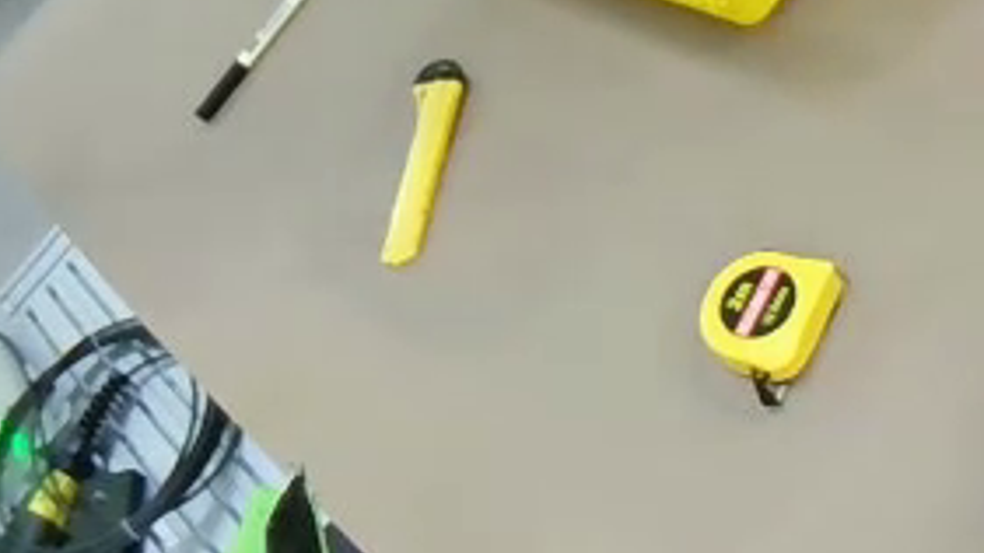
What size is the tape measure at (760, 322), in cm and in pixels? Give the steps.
Real span: about 6.0 cm
Endpoints: (735, 373), (793, 258)
Apparent span = sqrt((793 - 735)^2 + (373 - 258)^2) = 129 px
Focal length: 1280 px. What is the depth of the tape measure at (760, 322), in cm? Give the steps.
Depth = focal length * real span / apparent span = 1280 * 6.0 / 129 = 59.5 cm
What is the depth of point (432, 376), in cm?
72.8
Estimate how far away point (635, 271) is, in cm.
69.9
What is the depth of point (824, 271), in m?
0.584
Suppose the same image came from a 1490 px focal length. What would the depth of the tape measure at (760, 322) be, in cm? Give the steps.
Depth = focal length * real span / apparent span = 1490 * 6.0 / 129 = 69.3 cm
